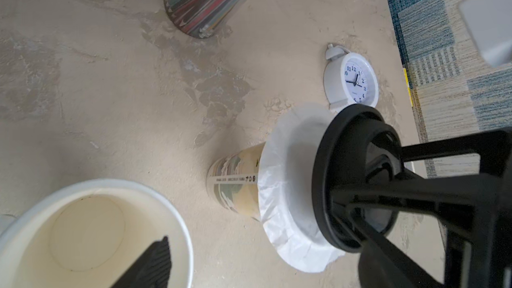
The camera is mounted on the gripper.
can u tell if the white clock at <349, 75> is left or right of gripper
right
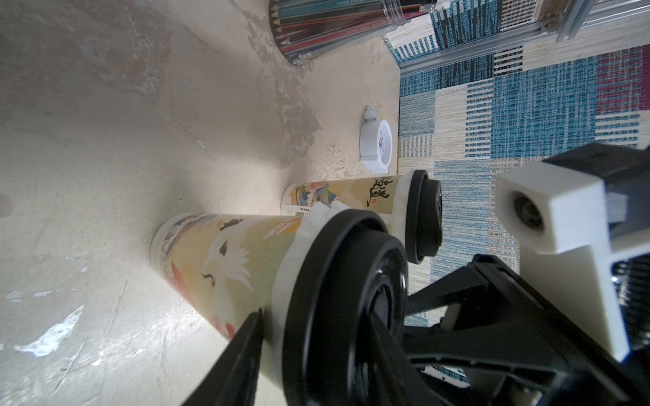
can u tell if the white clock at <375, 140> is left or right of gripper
right
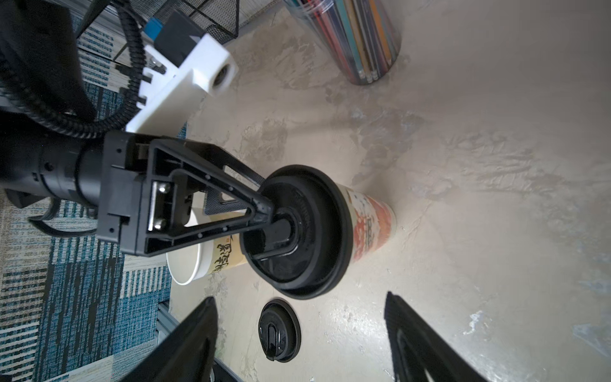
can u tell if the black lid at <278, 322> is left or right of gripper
left
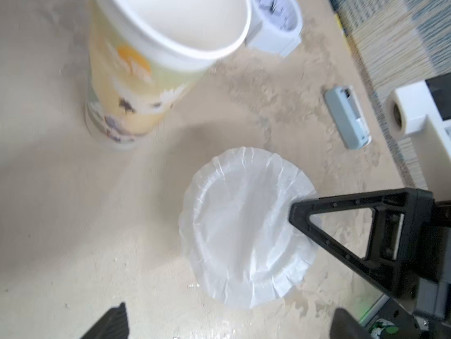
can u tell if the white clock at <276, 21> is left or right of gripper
right
